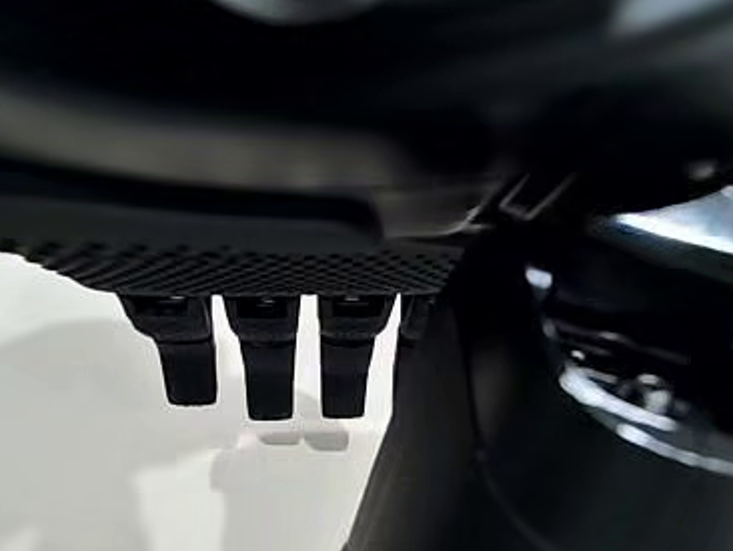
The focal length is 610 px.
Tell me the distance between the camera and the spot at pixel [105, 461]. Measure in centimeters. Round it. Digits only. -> 21
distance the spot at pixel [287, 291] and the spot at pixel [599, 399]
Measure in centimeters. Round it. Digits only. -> 5
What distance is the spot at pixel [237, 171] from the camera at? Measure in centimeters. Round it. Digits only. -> 6
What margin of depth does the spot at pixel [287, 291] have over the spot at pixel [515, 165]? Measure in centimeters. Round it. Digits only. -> 3
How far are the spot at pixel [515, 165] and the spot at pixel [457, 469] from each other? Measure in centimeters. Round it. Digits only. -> 3
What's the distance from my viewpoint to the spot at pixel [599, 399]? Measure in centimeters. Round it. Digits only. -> 5
